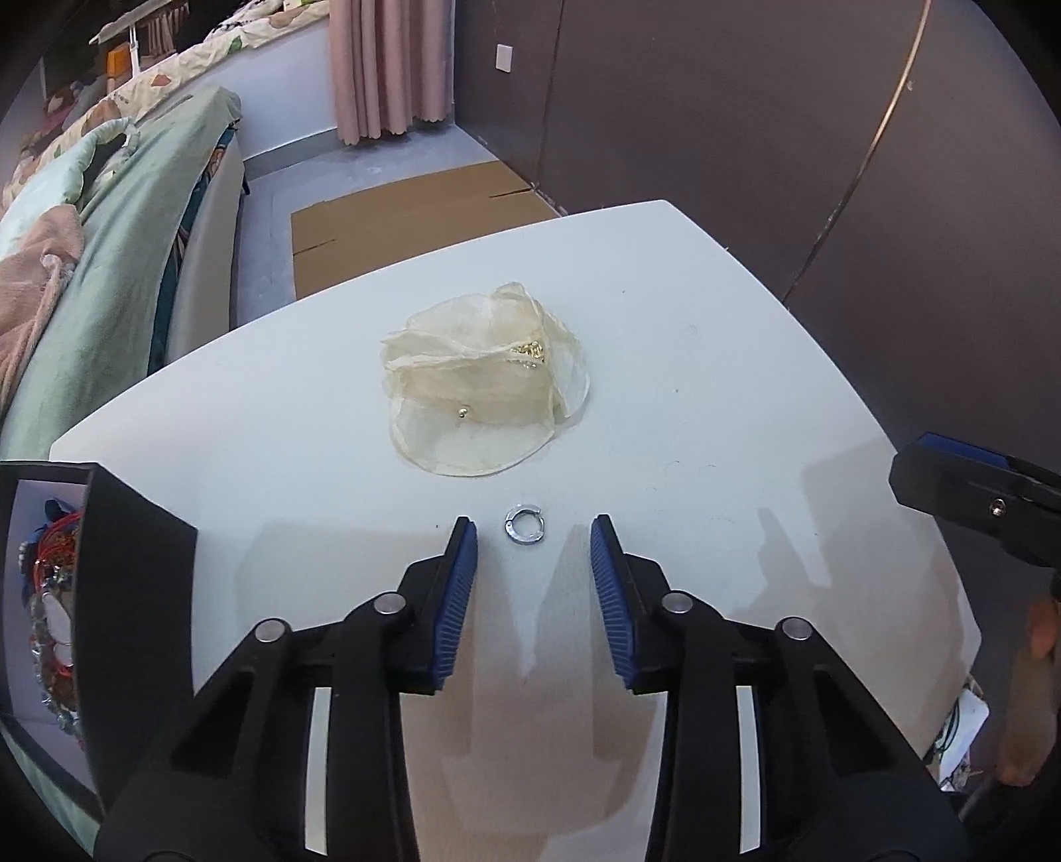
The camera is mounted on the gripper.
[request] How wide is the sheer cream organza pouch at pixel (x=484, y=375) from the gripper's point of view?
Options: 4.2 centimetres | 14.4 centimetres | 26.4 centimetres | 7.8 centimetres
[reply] 7.8 centimetres
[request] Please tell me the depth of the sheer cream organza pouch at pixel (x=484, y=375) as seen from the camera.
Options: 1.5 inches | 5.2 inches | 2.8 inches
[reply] 5.2 inches
